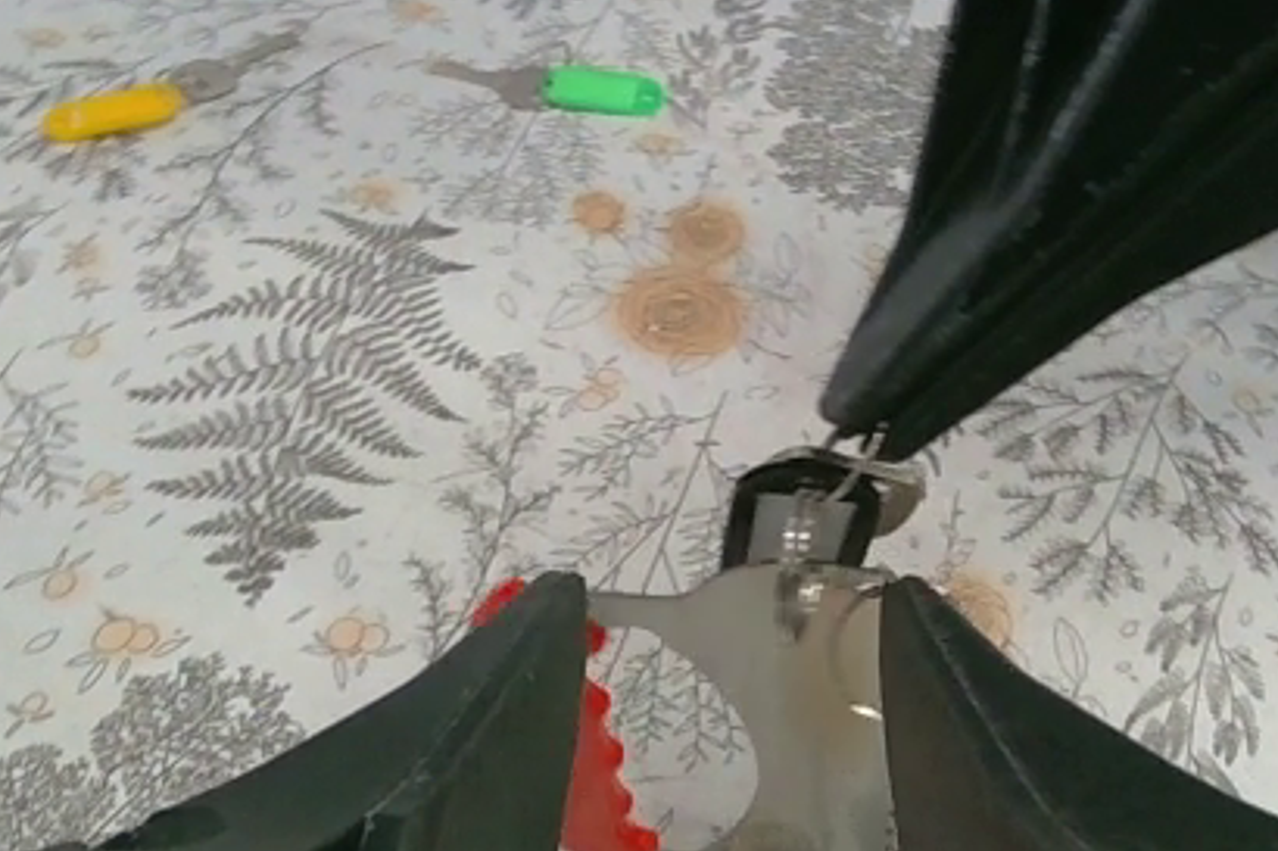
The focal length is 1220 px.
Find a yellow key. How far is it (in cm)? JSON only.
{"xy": [141, 107], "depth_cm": 43.9}
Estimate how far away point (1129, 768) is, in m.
0.088
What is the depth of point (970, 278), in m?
0.140
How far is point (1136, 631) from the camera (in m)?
0.347
